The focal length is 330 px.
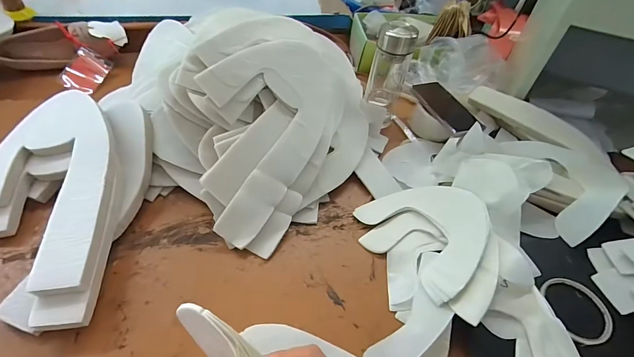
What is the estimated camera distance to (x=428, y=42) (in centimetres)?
84.4

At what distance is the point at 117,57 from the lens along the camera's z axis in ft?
2.472

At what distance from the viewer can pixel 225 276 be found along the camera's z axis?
446 millimetres

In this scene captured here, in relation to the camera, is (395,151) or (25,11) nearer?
(395,151)

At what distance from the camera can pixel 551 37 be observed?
0.600 metres

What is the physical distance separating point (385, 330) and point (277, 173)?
0.259 metres

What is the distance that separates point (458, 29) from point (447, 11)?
5.0cm

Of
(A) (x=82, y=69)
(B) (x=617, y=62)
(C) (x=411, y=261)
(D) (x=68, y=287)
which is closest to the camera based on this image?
(D) (x=68, y=287)

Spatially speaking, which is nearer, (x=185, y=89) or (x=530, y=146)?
(x=185, y=89)

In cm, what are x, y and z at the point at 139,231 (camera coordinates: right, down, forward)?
(-26.0, 7.8, 47.8)

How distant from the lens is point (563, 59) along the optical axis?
119.6 cm

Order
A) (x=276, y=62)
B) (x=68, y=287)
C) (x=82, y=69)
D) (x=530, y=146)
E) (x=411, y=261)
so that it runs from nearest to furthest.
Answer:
(x=68, y=287) → (x=411, y=261) → (x=276, y=62) → (x=530, y=146) → (x=82, y=69)

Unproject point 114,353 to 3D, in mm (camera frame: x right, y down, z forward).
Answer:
(-230, 199, 372)

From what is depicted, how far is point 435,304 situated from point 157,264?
0.372 meters

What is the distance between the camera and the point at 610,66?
1.066 metres

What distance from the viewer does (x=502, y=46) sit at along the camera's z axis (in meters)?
0.867

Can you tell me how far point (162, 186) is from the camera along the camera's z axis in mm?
529

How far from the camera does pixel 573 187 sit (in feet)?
1.767

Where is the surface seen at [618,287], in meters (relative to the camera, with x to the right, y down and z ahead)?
(0.409, 0.148, 0.443)

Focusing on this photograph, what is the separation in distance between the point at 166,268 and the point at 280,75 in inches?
13.00

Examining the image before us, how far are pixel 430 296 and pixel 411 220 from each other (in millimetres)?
126

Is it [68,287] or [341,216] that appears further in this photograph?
[341,216]

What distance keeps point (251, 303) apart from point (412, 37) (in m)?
0.501
